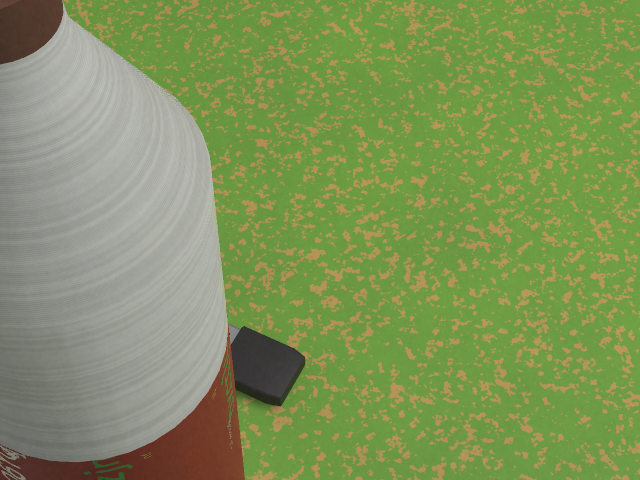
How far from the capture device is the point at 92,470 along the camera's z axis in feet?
1.264

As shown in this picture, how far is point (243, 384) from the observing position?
0.559 meters

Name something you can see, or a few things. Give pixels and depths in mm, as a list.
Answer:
- plug (263,365): 563 mm

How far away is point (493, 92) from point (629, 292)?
0.132 meters

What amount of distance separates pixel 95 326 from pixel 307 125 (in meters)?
0.342

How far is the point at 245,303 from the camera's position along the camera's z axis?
592 mm

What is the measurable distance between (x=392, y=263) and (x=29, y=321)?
12.13 inches

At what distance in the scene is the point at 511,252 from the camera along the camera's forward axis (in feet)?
1.995

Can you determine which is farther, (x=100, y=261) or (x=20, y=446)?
(x=20, y=446)

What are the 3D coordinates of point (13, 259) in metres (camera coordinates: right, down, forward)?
(-0.073, 0.005, 0.307)

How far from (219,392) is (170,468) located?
0.092 feet

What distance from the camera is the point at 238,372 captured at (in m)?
0.561

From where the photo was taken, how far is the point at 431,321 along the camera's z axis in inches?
23.10

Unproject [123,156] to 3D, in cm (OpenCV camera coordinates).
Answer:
(-4.7, -2.0, 30.9)

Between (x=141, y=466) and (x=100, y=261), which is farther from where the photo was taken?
(x=141, y=466)

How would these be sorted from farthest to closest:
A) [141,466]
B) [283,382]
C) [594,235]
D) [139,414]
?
[594,235], [283,382], [141,466], [139,414]

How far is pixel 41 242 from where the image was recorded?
1.001ft

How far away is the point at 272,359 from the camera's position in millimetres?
565
